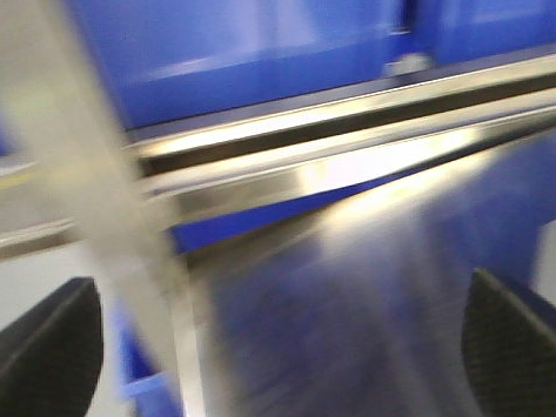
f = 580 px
[request] Depth reading at point (417, 69) in mm?
[reply] 593 millimeters
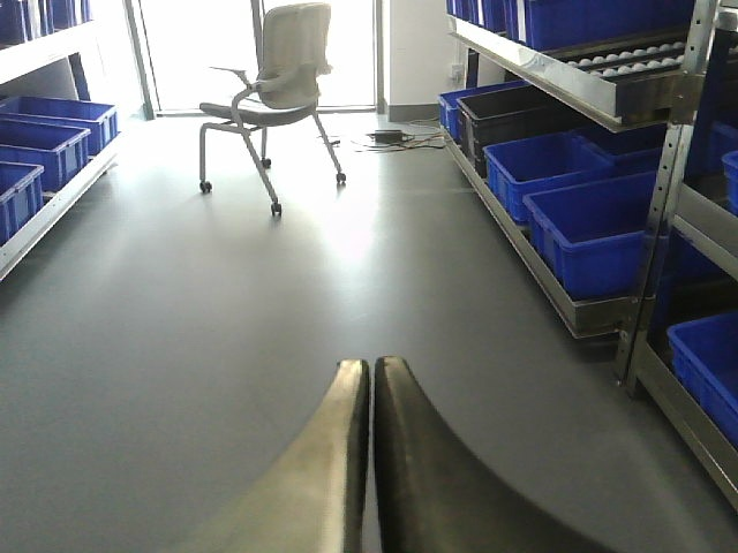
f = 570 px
[request] Depth reading at point (481, 278) in mm?
[reply] 2003 millimeters
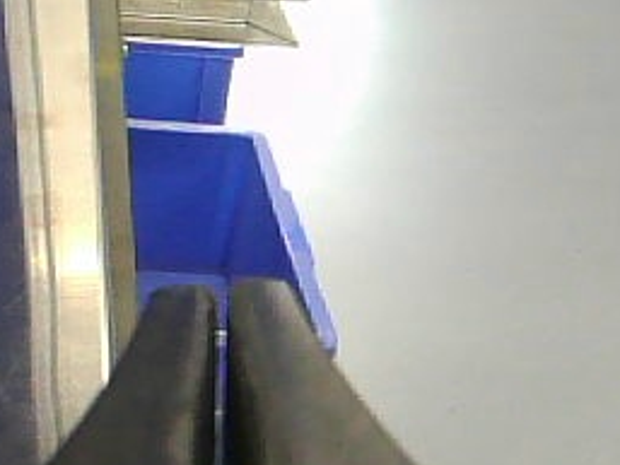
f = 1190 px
[request] Depth reading at point (486, 336) in mm?
[reply] 1553 millimeters
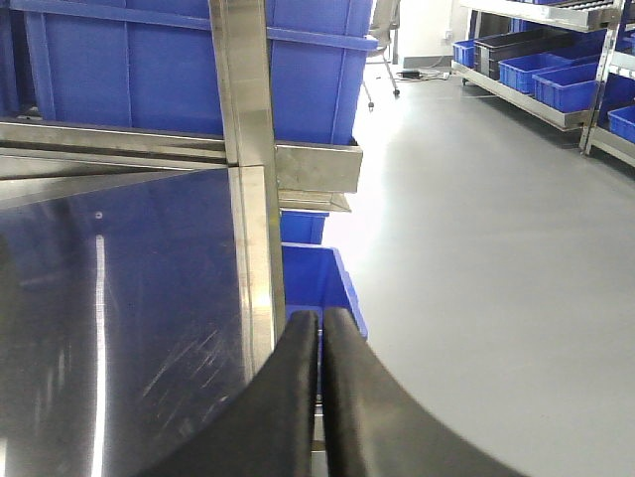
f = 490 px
[request] Depth reading at point (421, 262) in mm?
[reply] 1855 millimeters
